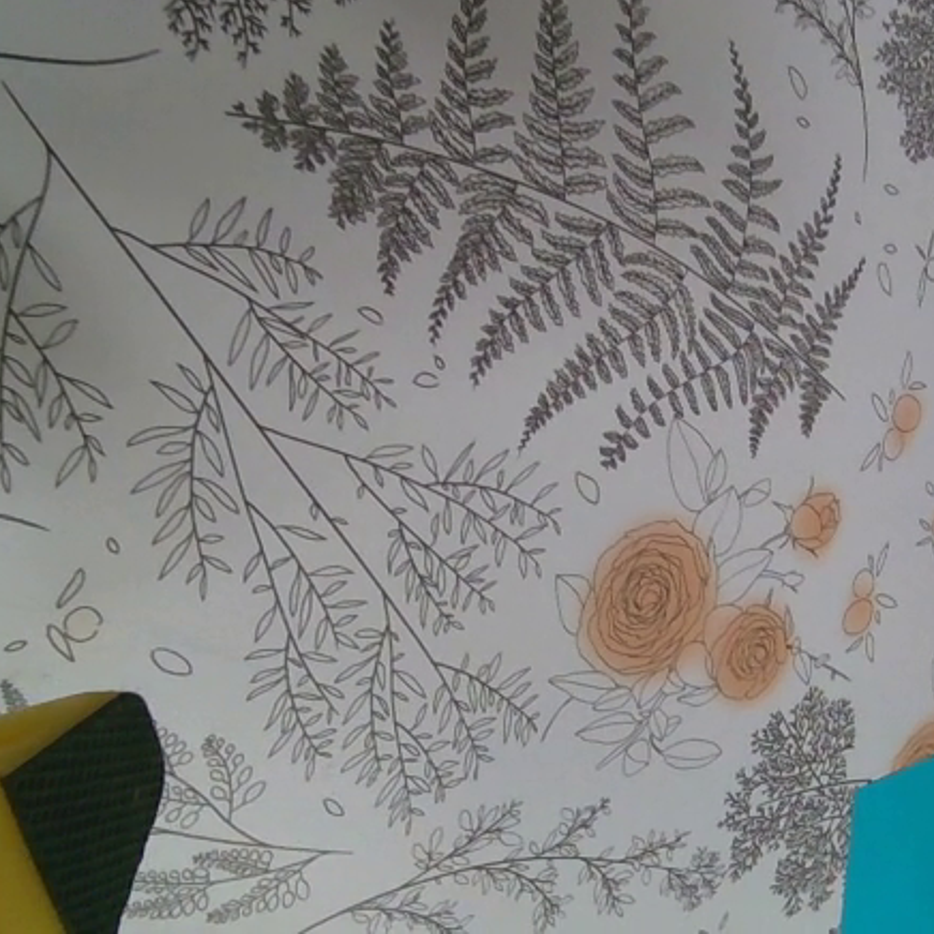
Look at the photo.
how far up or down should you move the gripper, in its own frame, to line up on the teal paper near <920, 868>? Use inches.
Go 7.5 inches down.
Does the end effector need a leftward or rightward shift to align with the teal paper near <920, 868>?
The answer is right.
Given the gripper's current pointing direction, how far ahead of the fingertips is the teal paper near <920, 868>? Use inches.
Estimated 4.7 inches.
